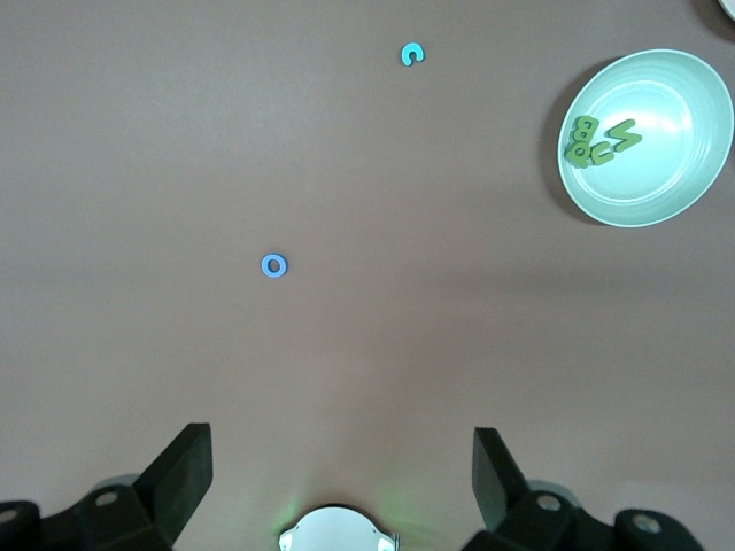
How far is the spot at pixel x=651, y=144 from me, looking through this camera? 53 cm.
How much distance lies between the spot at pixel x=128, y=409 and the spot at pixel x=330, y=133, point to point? 51 cm.
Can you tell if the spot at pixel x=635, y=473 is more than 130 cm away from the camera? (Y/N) N.
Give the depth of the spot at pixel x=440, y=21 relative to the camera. 51 cm.
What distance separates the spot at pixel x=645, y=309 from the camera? 60 cm.
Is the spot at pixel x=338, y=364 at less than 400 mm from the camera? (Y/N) N.
